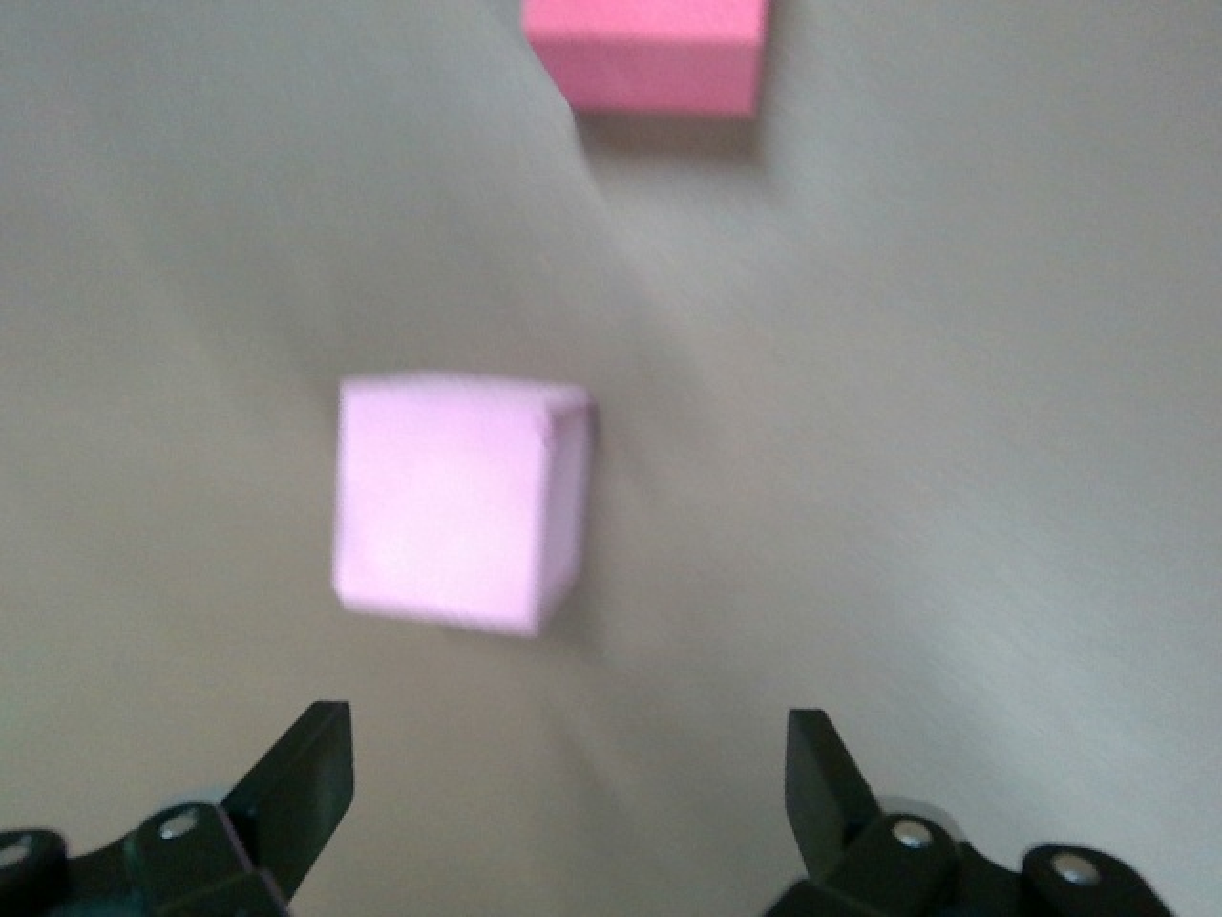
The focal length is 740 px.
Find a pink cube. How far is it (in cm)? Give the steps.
Location: (617, 56)
Edges: (541, 58), (760, 58)
Size in pixels = 760 - 541 = 219 px
Actual size ≈ 5.7 cm
Distance = focal length × actual size / size in pixels = 740 × 5.7 / 219 = 19.3 cm
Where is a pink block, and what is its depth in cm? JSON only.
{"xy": [461, 476], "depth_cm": 20.2}
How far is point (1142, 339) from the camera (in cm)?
22.5
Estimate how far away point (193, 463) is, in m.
0.282
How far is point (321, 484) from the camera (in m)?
0.275
